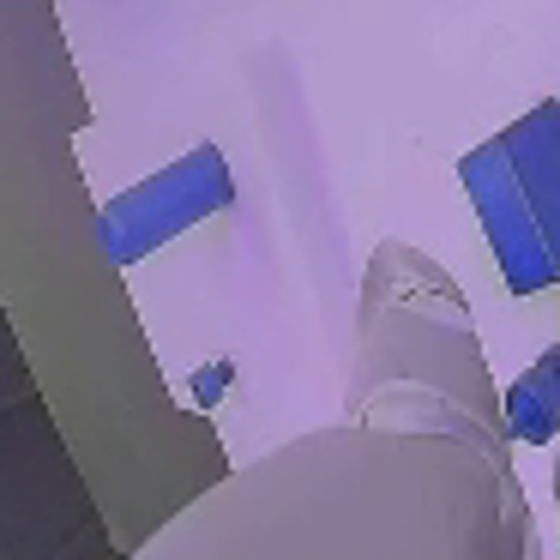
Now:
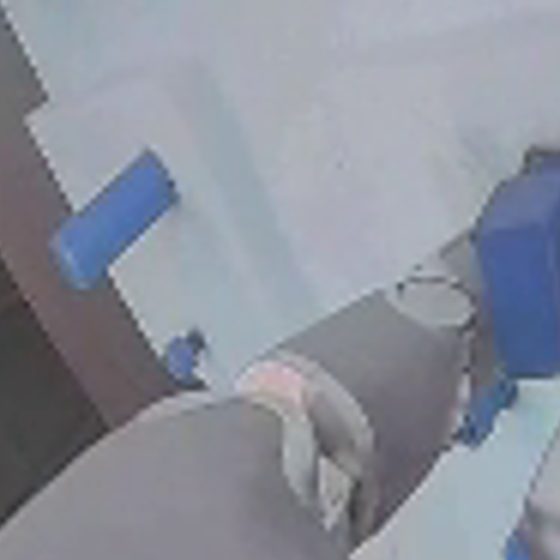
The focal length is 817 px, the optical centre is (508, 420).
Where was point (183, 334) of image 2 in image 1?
[212, 365]
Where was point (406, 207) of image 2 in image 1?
hidden
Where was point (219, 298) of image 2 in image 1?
[263, 316]
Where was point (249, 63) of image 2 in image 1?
[333, 40]
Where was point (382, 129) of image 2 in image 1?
[478, 84]
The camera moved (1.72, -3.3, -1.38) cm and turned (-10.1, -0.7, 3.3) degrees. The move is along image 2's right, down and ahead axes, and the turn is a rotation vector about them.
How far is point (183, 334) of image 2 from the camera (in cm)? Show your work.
In image 1: (212, 365)
Lens distortion: too large to triangulate
Depth ≈ 29.3 cm
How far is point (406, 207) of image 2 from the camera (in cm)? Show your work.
In image 1: hidden, so can't triangulate
Depth ≈ 17.0 cm
